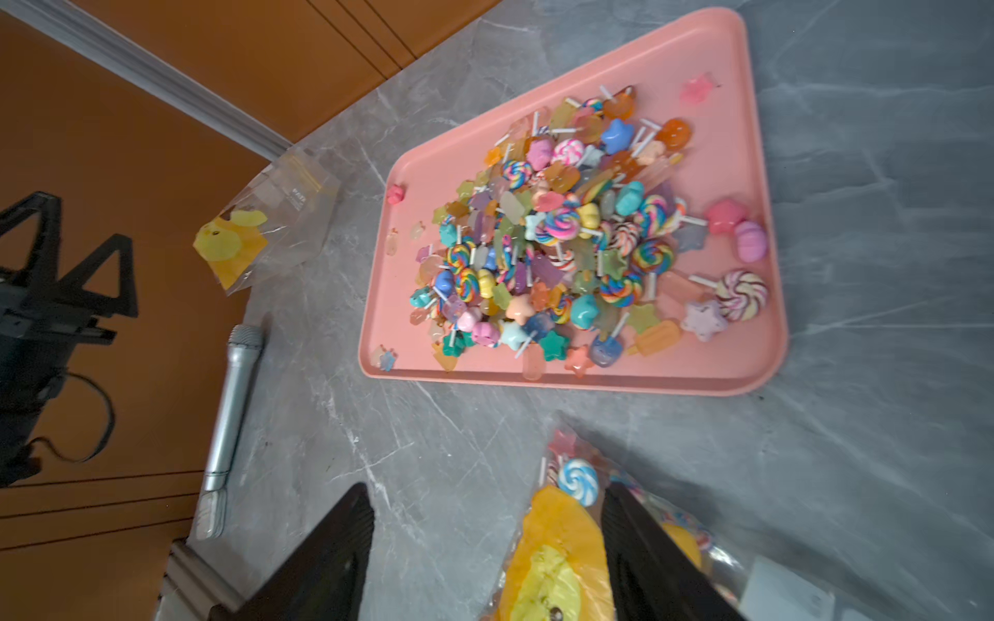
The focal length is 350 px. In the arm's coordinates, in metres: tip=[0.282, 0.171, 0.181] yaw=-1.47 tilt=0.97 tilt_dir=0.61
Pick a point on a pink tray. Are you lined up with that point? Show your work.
Pink tray: at (754, 350)
Going straight down, the gripper lands at: (641, 464)
Gap right in the image ≈ 0.072 m
Gap up in the image ≈ 0.060 m
Image right, in the arm's axes = (cos(yaw), sin(yaw)) = (cos(-1.47), sin(-1.47)) = (0.101, -0.995)
Image up, in the arm's axes = (-sin(yaw), cos(yaw)) = (0.995, 0.101)
Move = gap right × image right + gap up × image up = 0.072 × (0.101, -0.995) + 0.060 × (0.995, 0.101) = (0.067, -0.066) m
New position = tip + move = (0.282, 0.171) + (0.067, -0.066) = (0.349, 0.105) m
Length of the move = √(0.067² + (-0.066)²) = 0.094 m
Lined up (within 0.02 m)? 0.094 ≥ 0.02, so no
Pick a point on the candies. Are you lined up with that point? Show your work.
Candies: at (565, 231)
Going straight down, the gripper lands at: (641, 464)
Gap right in the image ≈ -0.019 m
Gap up in the image ≈ 0.142 m
Image right, in the arm's axes = (cos(yaw), sin(yaw)) = (cos(-1.47), sin(-1.47)) = (0.101, -0.995)
Image up, in the arm's axes = (-sin(yaw), cos(yaw)) = (0.995, 0.101)
Move = gap right × image right + gap up × image up = -0.019 × (0.101, -0.995) + 0.142 × (0.995, 0.101) = (0.139, 0.033) m
New position = tip + move = (0.282, 0.171) + (0.139, 0.033) = (0.421, 0.204) m
Length of the move = √(0.139² + 0.033²) = 0.143 m
Lined up (within 0.02 m)? 0.143 ≥ 0.02, so no
